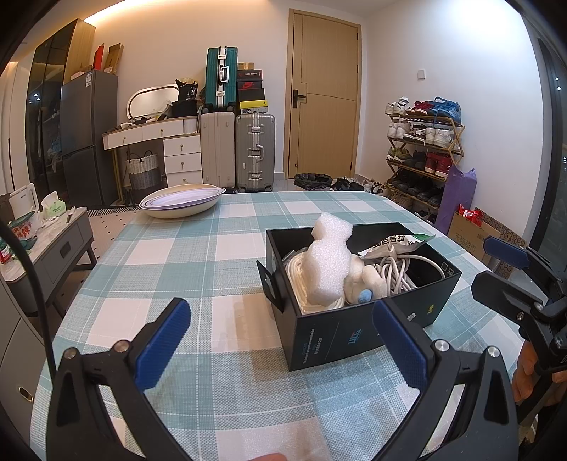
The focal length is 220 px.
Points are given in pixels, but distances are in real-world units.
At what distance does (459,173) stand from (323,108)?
67.71 inches

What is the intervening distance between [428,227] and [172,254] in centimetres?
54.0

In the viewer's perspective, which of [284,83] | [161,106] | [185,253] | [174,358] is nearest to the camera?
[174,358]

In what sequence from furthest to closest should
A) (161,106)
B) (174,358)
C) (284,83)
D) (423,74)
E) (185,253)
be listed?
(284,83), (161,106), (423,74), (185,253), (174,358)

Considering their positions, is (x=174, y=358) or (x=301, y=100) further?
(x=301, y=100)

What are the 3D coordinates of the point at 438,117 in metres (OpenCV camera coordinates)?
(1.064, -0.802, 1.031)

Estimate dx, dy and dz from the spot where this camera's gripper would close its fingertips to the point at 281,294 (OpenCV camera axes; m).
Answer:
(0.000, 0.011, 0.037)

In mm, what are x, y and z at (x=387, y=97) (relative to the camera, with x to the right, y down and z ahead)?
(1120, -1468, 1774)

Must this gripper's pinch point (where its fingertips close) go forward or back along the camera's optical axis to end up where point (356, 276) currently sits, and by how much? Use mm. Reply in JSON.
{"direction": "forward", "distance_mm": 48}

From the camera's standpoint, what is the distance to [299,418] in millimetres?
119

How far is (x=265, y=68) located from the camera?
1807 millimetres

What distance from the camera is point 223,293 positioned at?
0.793 feet

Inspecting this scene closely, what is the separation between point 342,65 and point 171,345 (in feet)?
9.386

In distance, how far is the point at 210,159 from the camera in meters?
1.762

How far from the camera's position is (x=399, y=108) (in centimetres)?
136.9

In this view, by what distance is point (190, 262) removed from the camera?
29.0 cm

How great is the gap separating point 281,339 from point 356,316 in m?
0.078

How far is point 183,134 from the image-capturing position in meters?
1.607

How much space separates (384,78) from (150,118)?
2420 millimetres

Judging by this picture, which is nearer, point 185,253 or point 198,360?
point 198,360

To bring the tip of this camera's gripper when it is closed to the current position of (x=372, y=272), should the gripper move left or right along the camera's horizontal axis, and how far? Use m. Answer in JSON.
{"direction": "right", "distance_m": 0.075}

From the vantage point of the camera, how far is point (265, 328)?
200 mm

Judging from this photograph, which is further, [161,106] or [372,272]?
[161,106]

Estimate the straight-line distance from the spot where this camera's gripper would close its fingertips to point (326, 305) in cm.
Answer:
5.7

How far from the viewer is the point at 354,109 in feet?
7.298

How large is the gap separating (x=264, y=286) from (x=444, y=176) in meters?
1.543

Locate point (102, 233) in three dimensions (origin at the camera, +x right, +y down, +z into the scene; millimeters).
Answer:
(-1362, -15, 1238)
